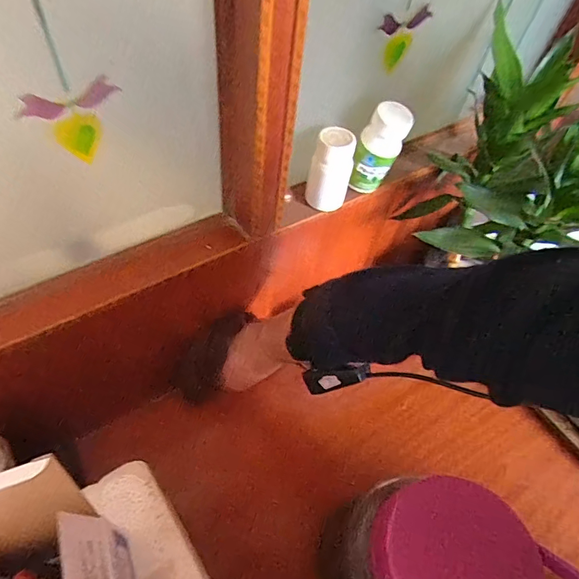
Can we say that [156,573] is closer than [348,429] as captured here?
Yes

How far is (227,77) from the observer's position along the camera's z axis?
33.4 centimetres

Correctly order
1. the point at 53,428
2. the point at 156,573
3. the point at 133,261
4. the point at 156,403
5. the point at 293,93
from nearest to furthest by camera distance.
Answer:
1. the point at 156,573
2. the point at 293,93
3. the point at 133,261
4. the point at 53,428
5. the point at 156,403

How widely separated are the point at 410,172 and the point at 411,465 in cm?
39.7

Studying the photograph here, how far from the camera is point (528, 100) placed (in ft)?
1.66

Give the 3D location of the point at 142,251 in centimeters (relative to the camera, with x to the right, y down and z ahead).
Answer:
(-14.8, -3.7, 40.8)

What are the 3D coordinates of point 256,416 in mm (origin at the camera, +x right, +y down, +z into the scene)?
(-50, 190, 602)

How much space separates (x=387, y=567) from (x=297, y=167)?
0.44 meters

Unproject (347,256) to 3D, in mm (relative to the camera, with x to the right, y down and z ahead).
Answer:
(78, -43, 592)

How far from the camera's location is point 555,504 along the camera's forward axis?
21.95 inches

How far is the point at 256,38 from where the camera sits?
297mm

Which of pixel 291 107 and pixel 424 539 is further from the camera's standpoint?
pixel 291 107

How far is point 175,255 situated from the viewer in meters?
0.42

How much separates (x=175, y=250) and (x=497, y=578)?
38.6cm

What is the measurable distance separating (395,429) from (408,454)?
0.04 m

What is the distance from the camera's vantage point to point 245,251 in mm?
442

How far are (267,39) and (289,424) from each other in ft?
1.58

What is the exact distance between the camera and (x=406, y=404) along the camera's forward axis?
602 mm

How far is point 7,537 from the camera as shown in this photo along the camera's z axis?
0.725 feet

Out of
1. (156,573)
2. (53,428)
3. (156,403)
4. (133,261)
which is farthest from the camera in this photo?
(156,403)

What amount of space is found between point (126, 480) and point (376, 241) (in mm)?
432

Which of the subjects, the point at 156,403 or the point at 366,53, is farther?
the point at 156,403

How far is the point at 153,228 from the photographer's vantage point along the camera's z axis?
454mm
